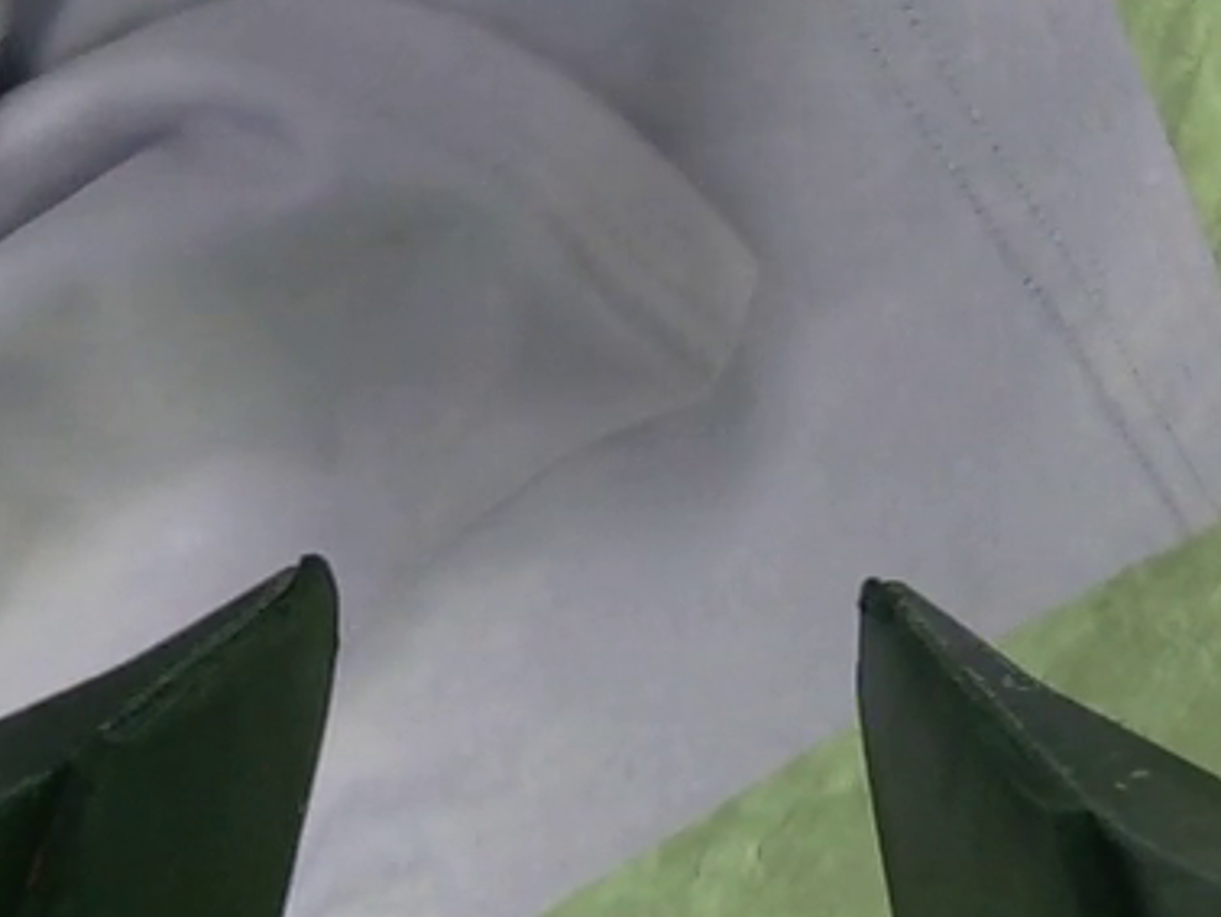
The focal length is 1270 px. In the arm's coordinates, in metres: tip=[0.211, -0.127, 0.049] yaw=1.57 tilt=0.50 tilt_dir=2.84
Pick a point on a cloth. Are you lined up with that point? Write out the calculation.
Cloth: at (529, 144)
Spot straight below the gripper: (560, 458)
Error right in the picture ~ -0.004 m
Error up in the picture ~ 0.046 m
Picture right, in the arm's axes = (cos(yaw), sin(yaw)) = (cos(1.57), sin(1.57)) = (0.001, 1.000)
Picture up, in the arm's axes = (-sin(yaw), cos(yaw)) = (-1.000, 0.001)
Move = error right * picture right + error up * picture up = -0.004 * (0.001, 1.000) + 0.046 * (-1.000, 0.001) = (-0.046, -0.004) m
Target = tip + move = (0.211, -0.127) + (-0.046, -0.004) = (0.165, -0.131) m
Length of the move = sqrt((-0.046)**2 + (-0.004)**2) = 0.046 m
Lined up (within 0.02 m)? 0.046 >= 0.02, so no
